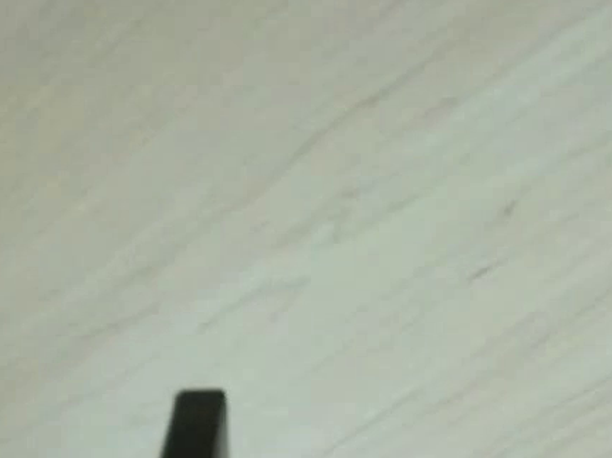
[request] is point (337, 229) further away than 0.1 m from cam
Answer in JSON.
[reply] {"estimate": true}
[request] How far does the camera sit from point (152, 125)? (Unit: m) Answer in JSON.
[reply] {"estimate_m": 0.318}
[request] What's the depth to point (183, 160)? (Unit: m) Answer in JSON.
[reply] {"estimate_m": 0.321}
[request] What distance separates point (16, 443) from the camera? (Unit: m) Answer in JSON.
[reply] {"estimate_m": 0.368}
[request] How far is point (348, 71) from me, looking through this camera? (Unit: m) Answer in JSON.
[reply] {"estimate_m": 0.308}
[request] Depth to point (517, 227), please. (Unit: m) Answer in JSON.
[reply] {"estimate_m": 0.320}
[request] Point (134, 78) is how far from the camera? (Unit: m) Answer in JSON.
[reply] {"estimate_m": 0.313}
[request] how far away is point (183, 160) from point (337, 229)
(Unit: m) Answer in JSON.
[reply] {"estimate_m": 0.051}
